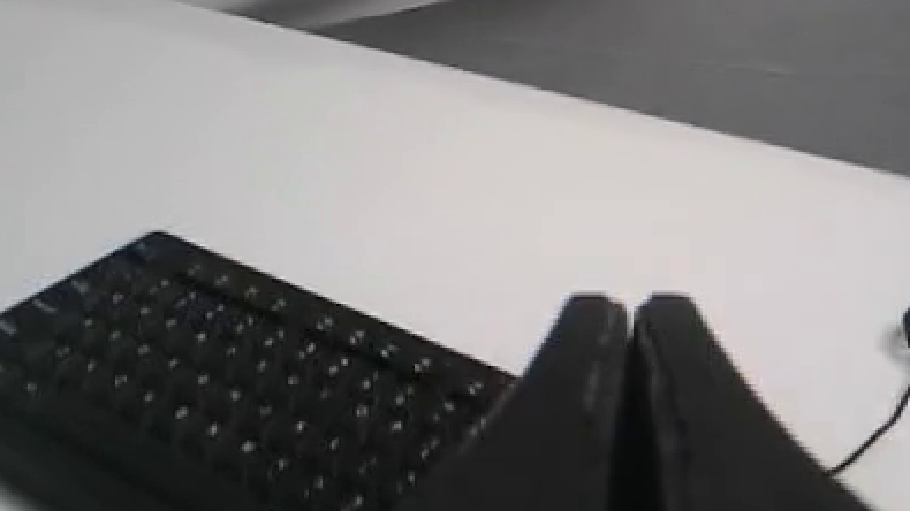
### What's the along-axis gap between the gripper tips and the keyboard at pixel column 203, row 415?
Estimated 29.6 cm.

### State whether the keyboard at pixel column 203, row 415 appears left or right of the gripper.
Easy: left.

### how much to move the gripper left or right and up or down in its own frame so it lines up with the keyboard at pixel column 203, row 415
Move 16.6 cm to the left and 20.3 cm down.

